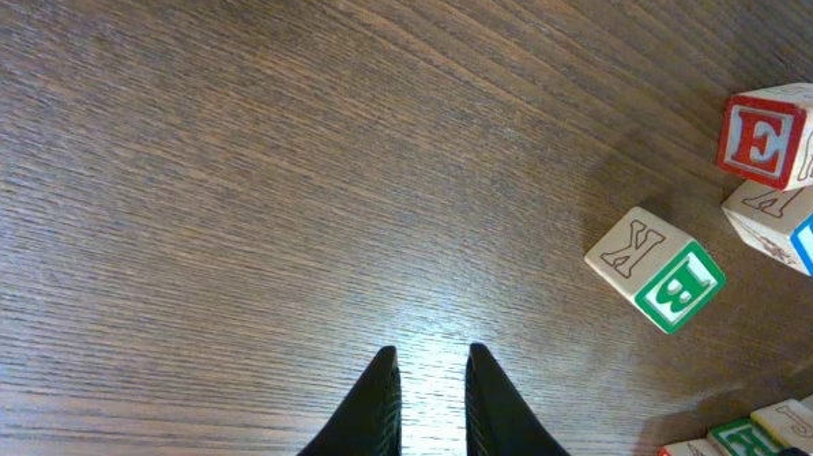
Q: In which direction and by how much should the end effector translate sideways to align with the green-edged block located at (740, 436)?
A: right: 6.9 in
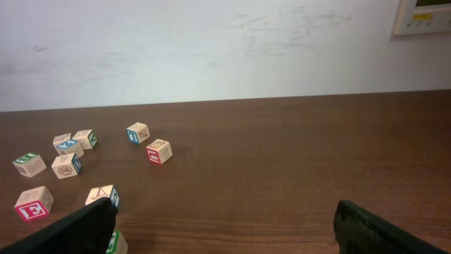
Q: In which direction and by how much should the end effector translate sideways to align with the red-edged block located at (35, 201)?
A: left: 10.1 in
